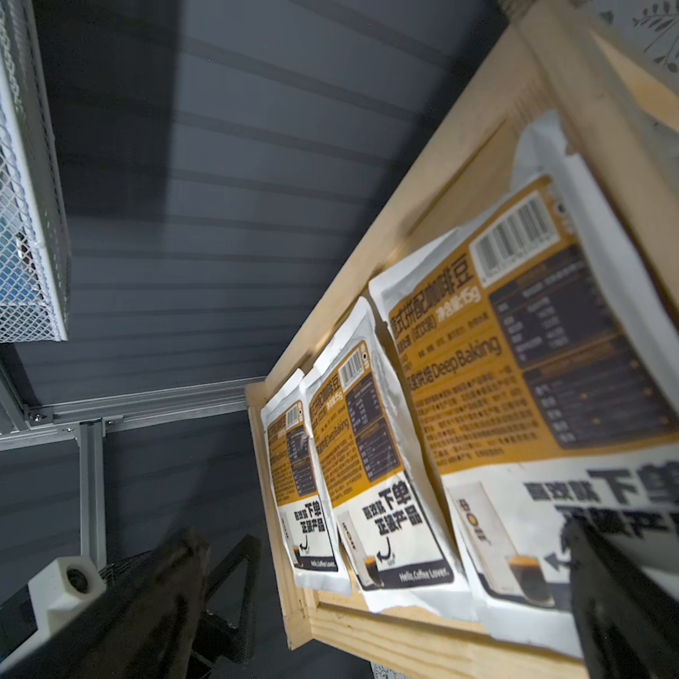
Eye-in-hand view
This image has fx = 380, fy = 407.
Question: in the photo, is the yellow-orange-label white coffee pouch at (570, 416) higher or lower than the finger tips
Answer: higher

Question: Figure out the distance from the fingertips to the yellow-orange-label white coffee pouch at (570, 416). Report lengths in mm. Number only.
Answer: 55

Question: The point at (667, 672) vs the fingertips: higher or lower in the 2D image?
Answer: lower

